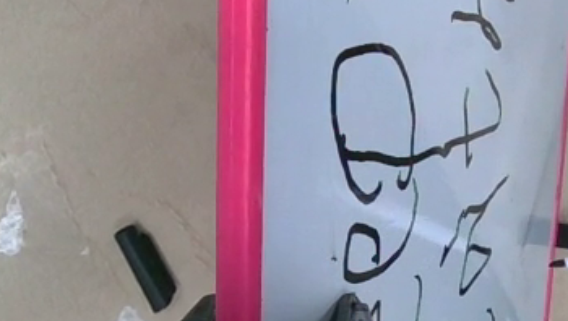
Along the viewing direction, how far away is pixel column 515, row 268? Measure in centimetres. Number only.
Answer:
25.9
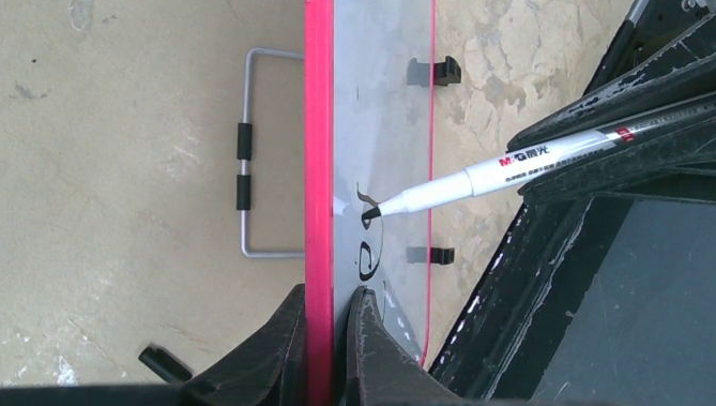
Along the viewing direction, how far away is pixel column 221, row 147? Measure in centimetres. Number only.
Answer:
33.2
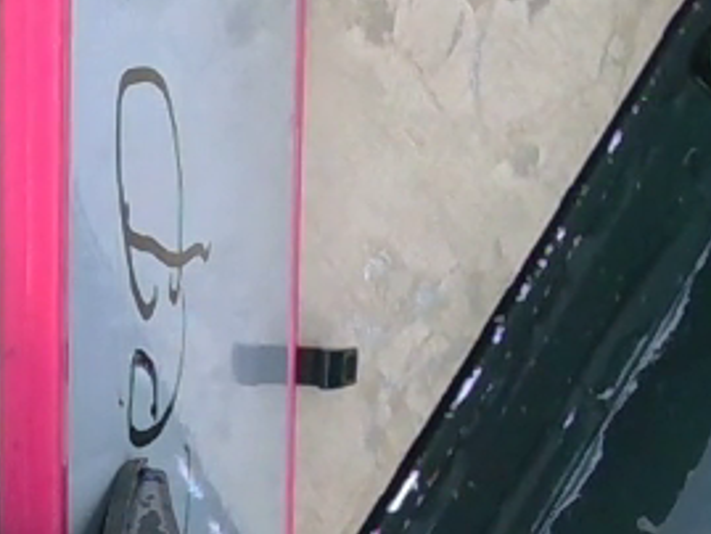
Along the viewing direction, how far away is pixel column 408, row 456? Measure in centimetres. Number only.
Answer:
43.4
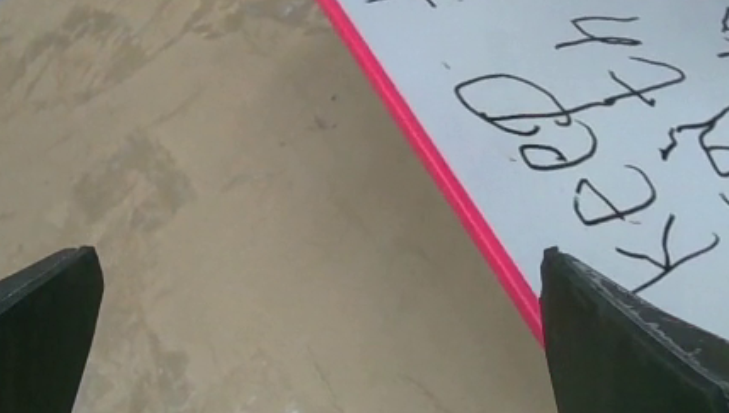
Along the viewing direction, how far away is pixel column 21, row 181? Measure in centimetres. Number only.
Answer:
53.0
